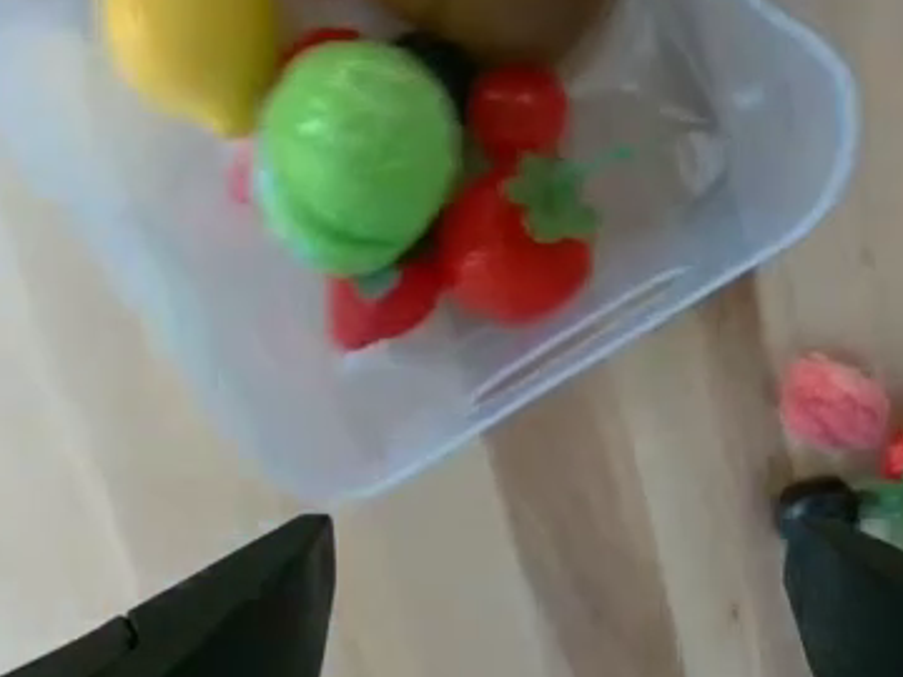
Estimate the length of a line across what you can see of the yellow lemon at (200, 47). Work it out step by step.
True size ~ 4.2 cm
Opposite edges: (109, 47), (284, 47)
Apparent size = 284 - 109 = 175 px
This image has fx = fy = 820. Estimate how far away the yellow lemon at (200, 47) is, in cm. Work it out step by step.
Depth = focal length * true size / apparent size = 820 * 4.2 / 175 = 19.7 cm
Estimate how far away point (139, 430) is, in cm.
26.2
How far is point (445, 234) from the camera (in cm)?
19.9
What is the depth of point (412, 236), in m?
0.188
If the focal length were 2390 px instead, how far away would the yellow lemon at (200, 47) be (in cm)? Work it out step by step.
Depth = focal length * true size / apparent size = 2390 * 4.2 / 175 = 57.4 cm
